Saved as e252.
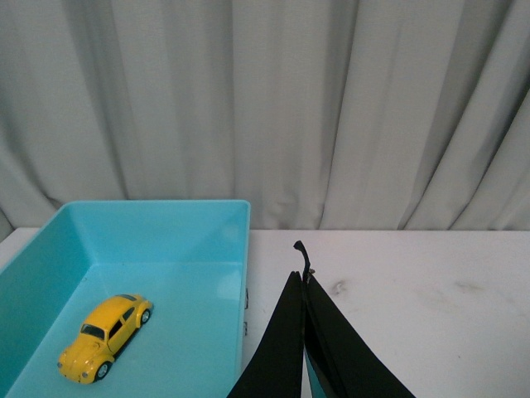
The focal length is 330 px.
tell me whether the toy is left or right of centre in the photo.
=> left
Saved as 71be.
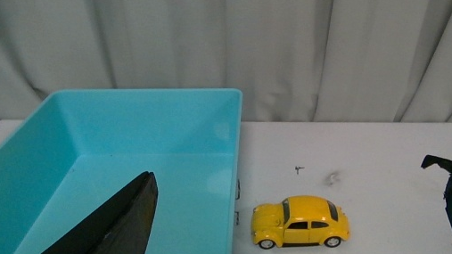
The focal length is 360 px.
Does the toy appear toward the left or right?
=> right
